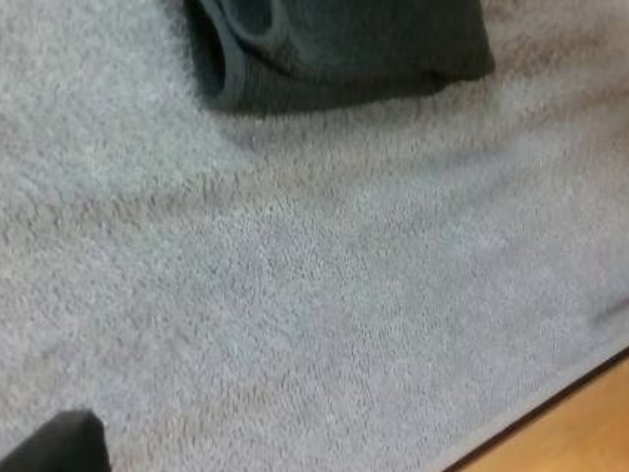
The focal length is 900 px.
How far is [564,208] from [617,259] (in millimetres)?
49

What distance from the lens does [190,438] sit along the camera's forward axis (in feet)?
1.047

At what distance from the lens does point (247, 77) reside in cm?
32.9

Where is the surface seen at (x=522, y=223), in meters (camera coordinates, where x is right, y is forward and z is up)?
(0.104, 0.449, 0.006)

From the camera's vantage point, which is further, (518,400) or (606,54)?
(606,54)

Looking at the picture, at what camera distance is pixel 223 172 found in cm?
34.7

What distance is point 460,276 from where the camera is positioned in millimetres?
416

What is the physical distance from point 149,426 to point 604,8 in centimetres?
37.2

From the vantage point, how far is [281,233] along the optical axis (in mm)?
359

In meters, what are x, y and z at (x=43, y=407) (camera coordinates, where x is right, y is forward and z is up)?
(-0.085, 0.290, -0.054)

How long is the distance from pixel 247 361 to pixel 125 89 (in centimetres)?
10.9

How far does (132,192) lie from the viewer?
323mm

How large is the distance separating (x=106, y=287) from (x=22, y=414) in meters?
0.049

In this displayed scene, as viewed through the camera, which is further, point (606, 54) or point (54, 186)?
point (606, 54)

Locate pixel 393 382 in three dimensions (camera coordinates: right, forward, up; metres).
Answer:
(0.033, 0.381, -0.062)

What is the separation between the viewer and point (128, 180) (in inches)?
12.72

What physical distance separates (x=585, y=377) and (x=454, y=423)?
0.098m

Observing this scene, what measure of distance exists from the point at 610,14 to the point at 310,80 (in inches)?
10.29

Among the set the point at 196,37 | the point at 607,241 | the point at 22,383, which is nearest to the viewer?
the point at 22,383

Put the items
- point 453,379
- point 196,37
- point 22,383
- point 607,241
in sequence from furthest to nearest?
point 607,241 > point 453,379 > point 196,37 > point 22,383

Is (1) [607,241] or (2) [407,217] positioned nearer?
(2) [407,217]

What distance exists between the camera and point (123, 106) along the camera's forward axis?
32.8cm

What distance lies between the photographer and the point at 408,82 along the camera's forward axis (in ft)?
1.320
